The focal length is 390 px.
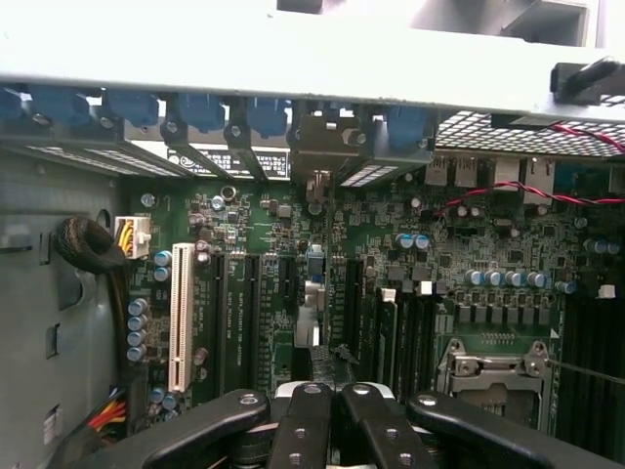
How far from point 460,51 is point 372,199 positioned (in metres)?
0.153

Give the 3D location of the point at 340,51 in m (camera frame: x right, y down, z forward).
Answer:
(0.006, -0.041, 0.084)

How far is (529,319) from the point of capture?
0.791 feet

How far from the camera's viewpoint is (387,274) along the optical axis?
0.779 ft

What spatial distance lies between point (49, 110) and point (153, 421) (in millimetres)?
192

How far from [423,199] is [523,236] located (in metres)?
0.070

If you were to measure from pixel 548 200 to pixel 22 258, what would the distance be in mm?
255

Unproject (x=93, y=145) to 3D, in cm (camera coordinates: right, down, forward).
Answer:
(-7.3, -3.1, 12.7)

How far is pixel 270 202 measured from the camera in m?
0.233

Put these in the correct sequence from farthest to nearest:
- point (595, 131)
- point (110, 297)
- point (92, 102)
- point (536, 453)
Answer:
point (110, 297)
point (595, 131)
point (92, 102)
point (536, 453)

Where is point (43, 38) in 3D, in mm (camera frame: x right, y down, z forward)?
(-57, -42, 80)

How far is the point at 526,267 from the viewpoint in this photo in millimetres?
243

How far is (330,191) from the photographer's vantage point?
225 mm

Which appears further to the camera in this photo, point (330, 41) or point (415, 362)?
point (415, 362)

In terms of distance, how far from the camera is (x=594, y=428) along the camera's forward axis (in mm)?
249

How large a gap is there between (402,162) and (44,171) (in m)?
0.146

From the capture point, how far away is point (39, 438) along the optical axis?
166mm

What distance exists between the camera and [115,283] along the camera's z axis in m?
0.221

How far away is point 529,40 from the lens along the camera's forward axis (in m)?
0.239

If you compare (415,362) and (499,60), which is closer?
(499,60)

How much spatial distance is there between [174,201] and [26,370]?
112mm

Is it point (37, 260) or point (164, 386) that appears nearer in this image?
point (37, 260)

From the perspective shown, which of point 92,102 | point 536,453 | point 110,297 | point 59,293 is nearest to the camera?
point 536,453
